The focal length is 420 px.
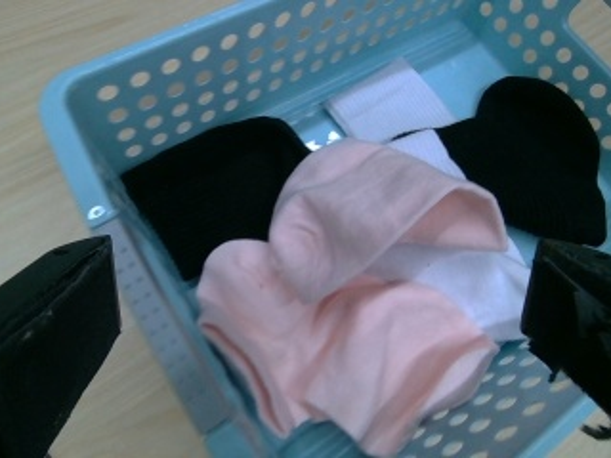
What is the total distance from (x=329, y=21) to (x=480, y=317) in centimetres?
17.5

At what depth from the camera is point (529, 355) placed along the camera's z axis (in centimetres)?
20.4

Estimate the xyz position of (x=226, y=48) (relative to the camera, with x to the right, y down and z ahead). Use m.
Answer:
(-0.038, -0.086, 0.196)

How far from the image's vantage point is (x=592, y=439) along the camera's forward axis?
23.2 cm

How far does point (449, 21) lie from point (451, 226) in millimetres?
191

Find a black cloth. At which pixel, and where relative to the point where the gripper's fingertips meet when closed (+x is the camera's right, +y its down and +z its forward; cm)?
[212, 187], offset (-5.6, -3.1, 11.8)

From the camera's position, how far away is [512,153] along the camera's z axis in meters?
0.257

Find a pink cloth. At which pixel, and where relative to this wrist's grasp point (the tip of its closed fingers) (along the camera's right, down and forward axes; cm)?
[356,315], offset (2.0, 3.3, 8.3)

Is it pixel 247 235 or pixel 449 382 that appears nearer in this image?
pixel 449 382

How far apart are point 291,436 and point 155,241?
0.382 feet

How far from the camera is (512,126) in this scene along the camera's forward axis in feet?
0.901

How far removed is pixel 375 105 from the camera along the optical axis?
26.8cm

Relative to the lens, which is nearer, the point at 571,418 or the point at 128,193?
the point at 571,418

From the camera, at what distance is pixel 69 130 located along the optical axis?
0.152m

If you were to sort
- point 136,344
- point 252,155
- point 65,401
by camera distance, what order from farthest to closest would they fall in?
point 252,155, point 136,344, point 65,401

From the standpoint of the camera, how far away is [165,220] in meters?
0.219

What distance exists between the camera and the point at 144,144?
21.7cm

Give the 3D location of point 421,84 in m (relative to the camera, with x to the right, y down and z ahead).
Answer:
(0.076, -0.096, 0.280)

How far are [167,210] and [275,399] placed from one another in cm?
11.2
